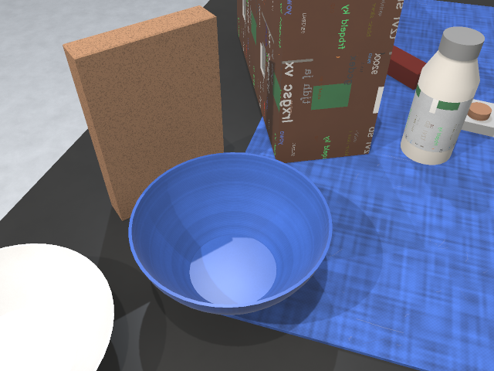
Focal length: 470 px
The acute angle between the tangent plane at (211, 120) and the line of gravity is 0 degrees.
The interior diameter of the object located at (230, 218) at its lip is 122mm.
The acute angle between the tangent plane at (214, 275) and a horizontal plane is 0 degrees.
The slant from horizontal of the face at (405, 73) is 89 degrees.
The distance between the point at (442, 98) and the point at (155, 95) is 223mm.
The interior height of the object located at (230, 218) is 54mm.
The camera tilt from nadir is 45 degrees.
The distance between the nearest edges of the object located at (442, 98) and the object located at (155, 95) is 164mm.
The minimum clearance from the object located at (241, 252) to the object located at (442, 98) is 137mm.
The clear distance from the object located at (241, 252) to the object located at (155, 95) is 32mm.
